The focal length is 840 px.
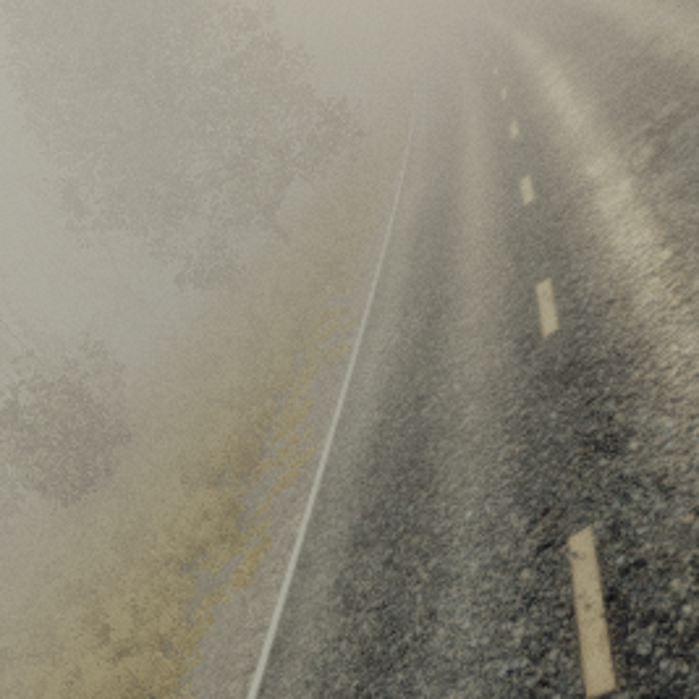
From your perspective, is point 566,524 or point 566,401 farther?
point 566,401

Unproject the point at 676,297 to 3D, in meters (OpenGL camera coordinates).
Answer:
(2.76, 0.38, -7.93)

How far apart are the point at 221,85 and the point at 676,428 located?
1087 inches

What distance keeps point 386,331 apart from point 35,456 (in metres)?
13.6

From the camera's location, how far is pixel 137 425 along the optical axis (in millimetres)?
27740

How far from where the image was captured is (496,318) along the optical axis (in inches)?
424

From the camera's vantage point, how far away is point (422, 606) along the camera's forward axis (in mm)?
6695

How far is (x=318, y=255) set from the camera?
2525 cm

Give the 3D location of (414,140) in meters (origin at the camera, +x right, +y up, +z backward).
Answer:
(2.00, 7.01, -31.25)

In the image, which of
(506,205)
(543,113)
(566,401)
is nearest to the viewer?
(566,401)

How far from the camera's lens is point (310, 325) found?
2013 centimetres

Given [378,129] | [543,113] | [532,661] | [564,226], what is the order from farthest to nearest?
[378,129]
[543,113]
[564,226]
[532,661]

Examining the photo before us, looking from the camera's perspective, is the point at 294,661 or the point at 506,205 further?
the point at 506,205

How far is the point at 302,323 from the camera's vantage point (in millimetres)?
21198

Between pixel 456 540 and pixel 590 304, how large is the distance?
3154mm

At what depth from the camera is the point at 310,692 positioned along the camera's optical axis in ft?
22.7

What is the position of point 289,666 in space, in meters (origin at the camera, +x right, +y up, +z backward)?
(-0.58, -3.01, -7.58)

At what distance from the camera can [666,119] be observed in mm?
12196

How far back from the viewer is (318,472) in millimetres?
11423

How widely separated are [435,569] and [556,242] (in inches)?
222

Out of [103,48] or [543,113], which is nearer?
[543,113]

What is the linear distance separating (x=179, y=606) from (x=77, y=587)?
584 centimetres
